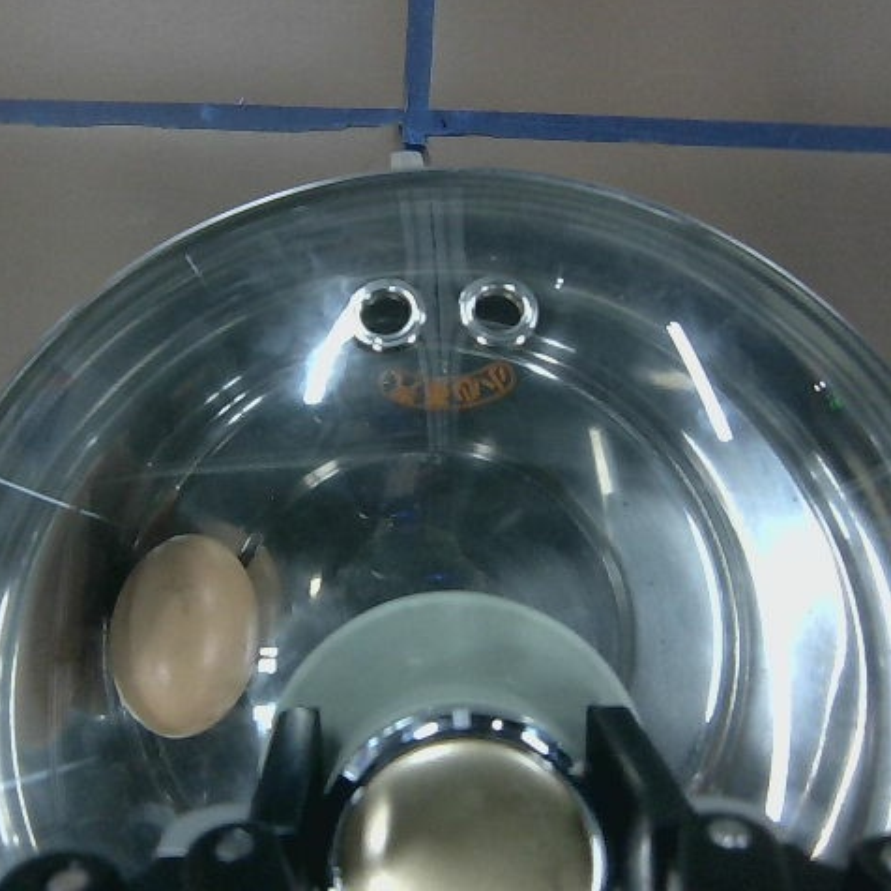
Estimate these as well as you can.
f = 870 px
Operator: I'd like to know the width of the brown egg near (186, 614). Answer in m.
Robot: 0.041 m
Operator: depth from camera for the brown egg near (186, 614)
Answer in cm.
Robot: 24.7 cm
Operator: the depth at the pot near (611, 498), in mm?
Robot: 271 mm
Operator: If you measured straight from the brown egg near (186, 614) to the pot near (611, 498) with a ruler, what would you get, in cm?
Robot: 13.3 cm
